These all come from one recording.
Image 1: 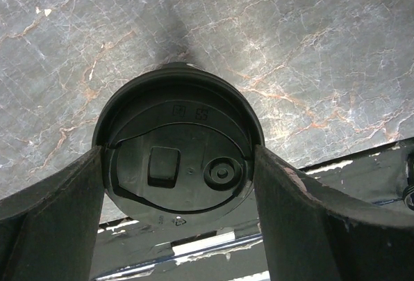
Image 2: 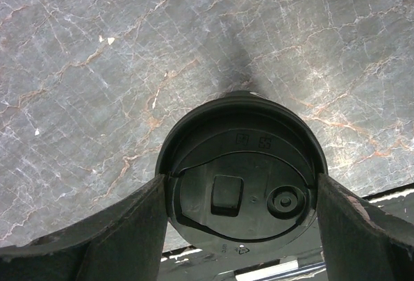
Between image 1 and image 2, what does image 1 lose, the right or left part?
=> Left
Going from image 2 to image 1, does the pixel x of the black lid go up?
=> No
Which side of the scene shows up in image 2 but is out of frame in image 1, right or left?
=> Left
